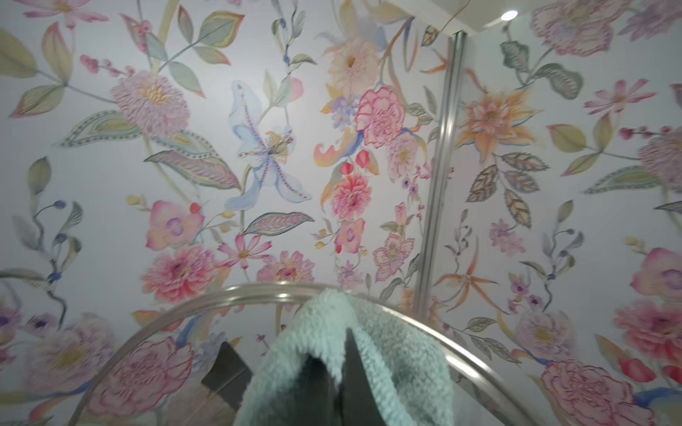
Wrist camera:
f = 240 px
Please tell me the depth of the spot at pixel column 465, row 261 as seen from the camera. 28.4 in
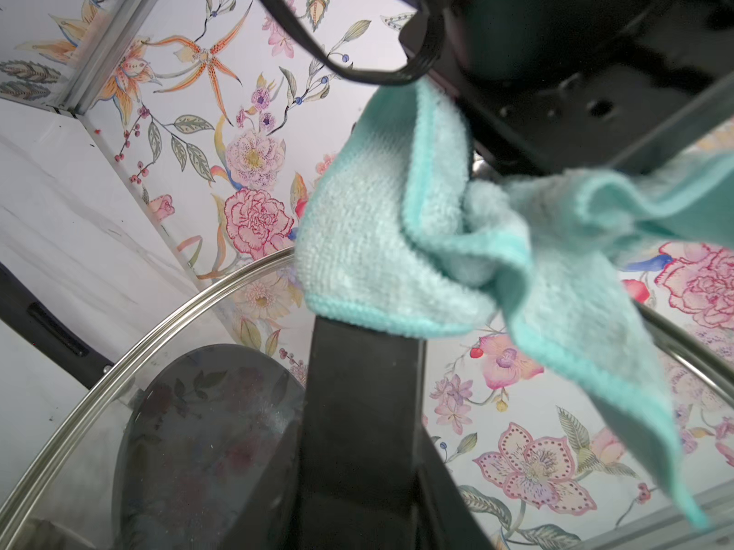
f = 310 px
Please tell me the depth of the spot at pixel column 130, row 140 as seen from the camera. 24.3 in
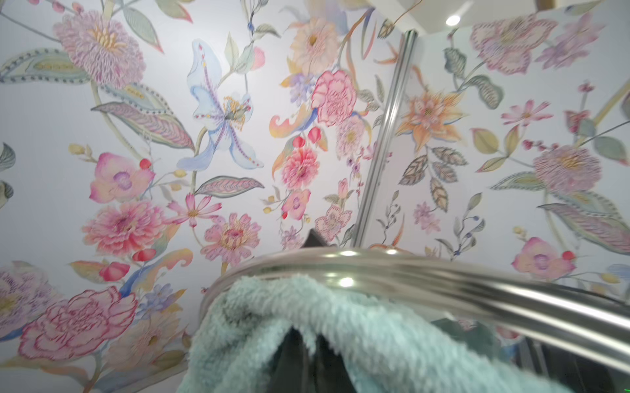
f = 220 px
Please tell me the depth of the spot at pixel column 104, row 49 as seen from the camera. 13.3 in
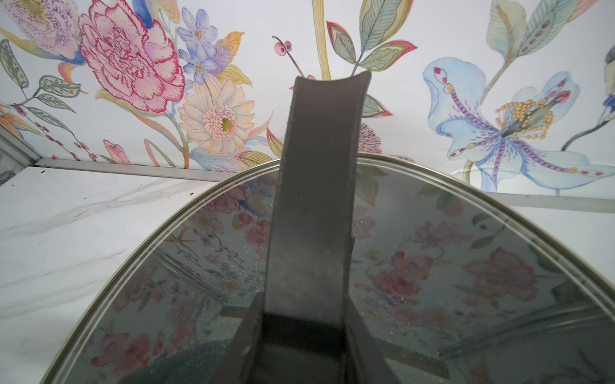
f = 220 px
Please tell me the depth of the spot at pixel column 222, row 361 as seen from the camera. 2.5 in
